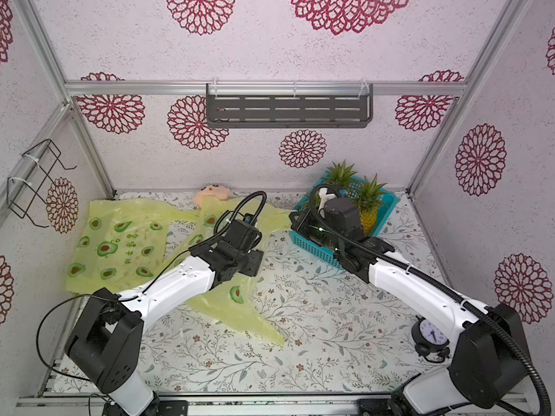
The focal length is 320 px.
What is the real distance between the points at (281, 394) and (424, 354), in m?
0.395
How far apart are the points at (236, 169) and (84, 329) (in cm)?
85.3
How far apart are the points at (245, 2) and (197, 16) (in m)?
0.125
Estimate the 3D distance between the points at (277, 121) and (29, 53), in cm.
68.2
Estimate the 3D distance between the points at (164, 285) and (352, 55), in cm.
80.2
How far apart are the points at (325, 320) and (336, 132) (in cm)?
62.1
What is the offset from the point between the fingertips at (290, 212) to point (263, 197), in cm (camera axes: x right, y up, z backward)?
-7.5, 3.3, 8.5
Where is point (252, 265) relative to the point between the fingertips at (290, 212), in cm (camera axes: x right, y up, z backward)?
-10.0, -13.4, 4.0
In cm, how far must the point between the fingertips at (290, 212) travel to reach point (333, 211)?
21.4
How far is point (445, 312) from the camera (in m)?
0.474
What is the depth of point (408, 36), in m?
0.858
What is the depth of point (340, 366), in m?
0.834
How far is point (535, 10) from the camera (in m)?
0.762
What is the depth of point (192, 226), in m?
1.135
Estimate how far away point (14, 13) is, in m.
0.767
